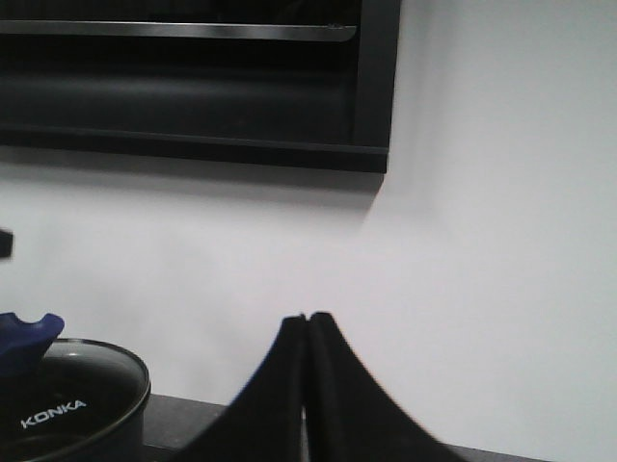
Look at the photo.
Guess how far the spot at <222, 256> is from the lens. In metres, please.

about 0.554m

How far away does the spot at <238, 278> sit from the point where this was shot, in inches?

about 21.8in

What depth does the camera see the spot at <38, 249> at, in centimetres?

about 59.8cm

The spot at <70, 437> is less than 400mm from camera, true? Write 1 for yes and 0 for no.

1

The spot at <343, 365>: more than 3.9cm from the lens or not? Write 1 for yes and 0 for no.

1

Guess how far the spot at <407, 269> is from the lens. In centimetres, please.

about 51.8cm

